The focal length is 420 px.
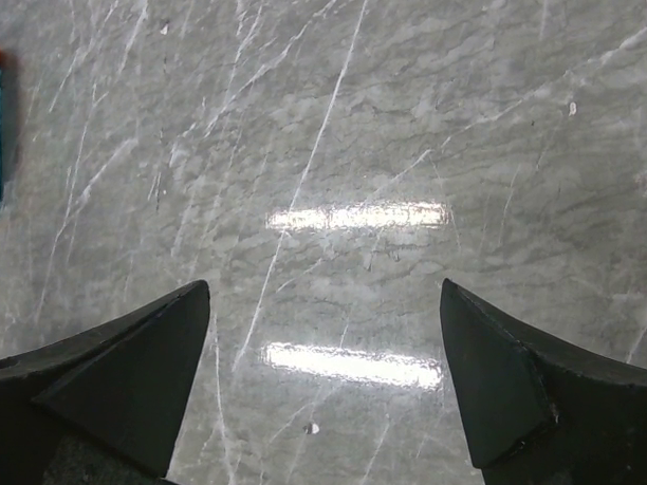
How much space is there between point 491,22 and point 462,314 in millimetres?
215

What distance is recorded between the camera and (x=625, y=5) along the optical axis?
0.715 ft

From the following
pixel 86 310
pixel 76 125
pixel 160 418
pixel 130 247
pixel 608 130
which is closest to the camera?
pixel 160 418

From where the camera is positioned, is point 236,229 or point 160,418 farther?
point 236,229

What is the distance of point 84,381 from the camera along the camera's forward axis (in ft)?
0.258

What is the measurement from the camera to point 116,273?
41.3 centimetres

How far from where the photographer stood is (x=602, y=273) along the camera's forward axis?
216 millimetres

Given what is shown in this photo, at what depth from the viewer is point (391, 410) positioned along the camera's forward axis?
26.9 cm

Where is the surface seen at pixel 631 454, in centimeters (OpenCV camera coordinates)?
(4.2, 2.9, 5.5)

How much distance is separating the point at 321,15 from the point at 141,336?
0.961 ft

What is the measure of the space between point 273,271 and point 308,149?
0.315 feet

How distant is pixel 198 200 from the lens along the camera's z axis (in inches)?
14.36

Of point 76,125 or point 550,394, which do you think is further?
point 76,125

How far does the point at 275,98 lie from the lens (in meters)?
0.330

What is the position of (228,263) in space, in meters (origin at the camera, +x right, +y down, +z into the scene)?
(-0.077, 0.017, 0.343)

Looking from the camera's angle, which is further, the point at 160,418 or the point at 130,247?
the point at 130,247

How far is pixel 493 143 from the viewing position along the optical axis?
0.247 metres

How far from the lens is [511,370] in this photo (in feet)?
0.283

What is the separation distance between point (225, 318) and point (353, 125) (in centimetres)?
18.3

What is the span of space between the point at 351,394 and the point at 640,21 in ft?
0.910

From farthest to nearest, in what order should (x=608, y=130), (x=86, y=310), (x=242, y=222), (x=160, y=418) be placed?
(x=86, y=310)
(x=242, y=222)
(x=608, y=130)
(x=160, y=418)

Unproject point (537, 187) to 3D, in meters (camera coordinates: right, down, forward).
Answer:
(0.123, -0.032, 0.234)

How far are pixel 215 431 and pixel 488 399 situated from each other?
0.974ft
